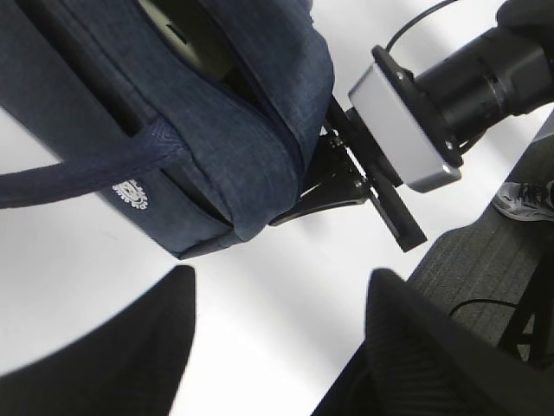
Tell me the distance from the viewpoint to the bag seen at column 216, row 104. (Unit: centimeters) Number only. 18.4
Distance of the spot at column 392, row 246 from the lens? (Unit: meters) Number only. 0.435
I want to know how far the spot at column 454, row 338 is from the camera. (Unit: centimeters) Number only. 8.3
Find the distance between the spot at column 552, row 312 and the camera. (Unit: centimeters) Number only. 45.5
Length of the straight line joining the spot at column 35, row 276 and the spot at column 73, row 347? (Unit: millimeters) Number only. 314
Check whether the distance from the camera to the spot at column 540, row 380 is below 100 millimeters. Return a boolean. True
